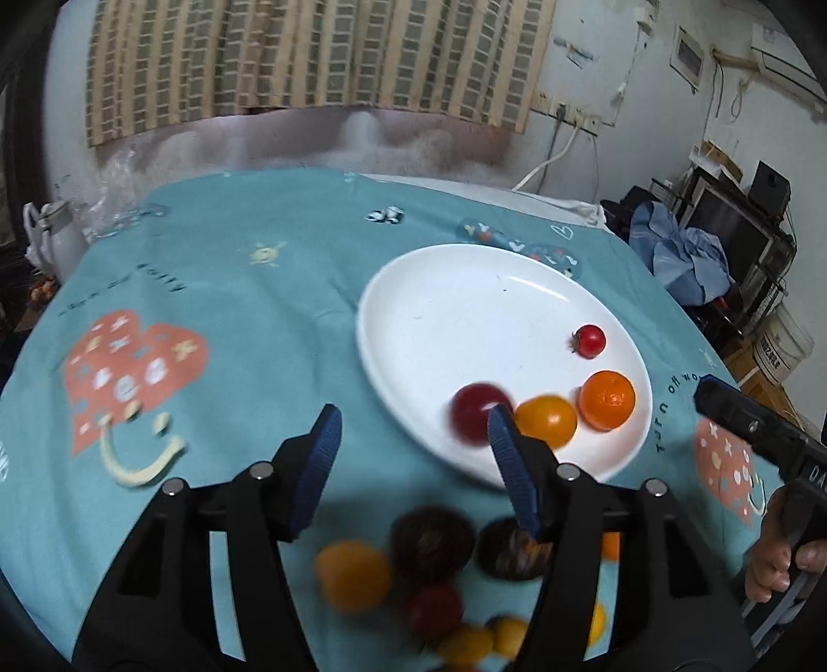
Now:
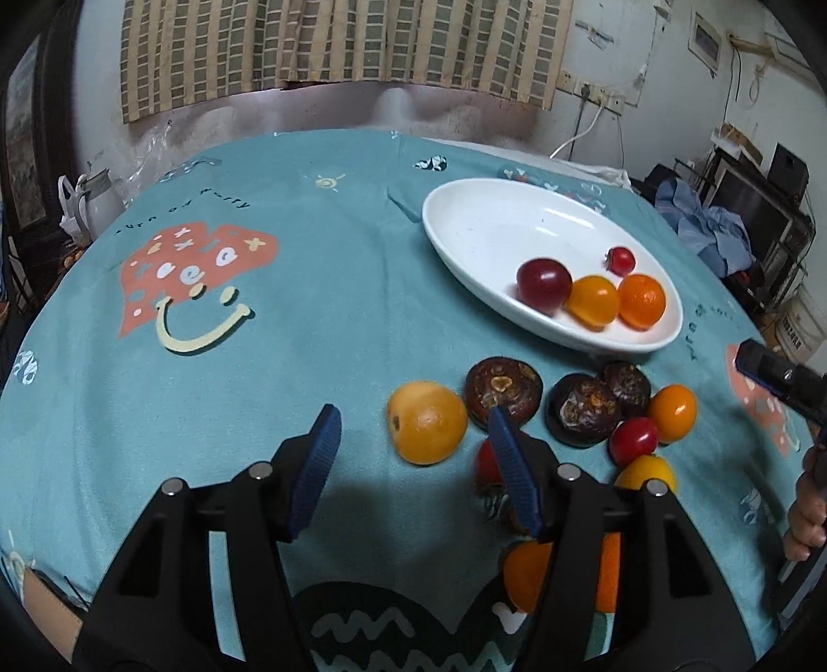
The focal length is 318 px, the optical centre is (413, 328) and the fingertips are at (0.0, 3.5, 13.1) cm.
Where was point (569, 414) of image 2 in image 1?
[502, 565]
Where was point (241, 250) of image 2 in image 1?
[170, 362]
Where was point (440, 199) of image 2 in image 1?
[383, 288]
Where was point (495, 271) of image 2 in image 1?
[440, 379]
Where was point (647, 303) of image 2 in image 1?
[614, 407]
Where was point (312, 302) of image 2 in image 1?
[242, 435]
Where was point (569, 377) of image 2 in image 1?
[506, 527]
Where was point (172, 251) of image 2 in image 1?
[108, 352]
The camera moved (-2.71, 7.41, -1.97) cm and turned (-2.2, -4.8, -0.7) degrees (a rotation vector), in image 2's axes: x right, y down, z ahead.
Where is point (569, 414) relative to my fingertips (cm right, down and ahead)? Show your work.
Match in image 1: (502, 565)
Lens distortion: too large to triangulate
Depth ≈ 14.8 cm
Right of the camera ≈ 8.2 cm
Down from the camera ≈ 4.6 cm
Offset = (right, down, depth) − fingertips = (8.2, 4.6, 14.8) − (0.0, 3.5, 13.1) = (8.2, 1.1, 1.7) cm
Would the fingertips close on that exact spot? no
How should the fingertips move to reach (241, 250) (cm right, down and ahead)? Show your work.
Match in image 1: (170, 362)
Lens distortion: too large to triangulate
Depth ≈ 21.2 cm
Right of the camera ≈ -13.1 cm
Down from the camera ≈ -5.9 cm
Offset = (right, down, depth) − fingertips = (-13.1, -5.9, 21.2) − (0.0, 3.5, 13.1) = (-13.1, -9.4, 8.1) cm
Would the fingertips close on that exact spot? no
